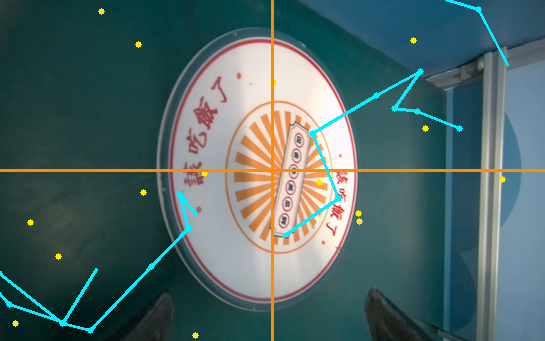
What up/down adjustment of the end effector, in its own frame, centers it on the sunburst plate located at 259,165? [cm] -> up: 3.9
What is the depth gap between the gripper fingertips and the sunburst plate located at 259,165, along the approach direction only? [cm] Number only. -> 6.9
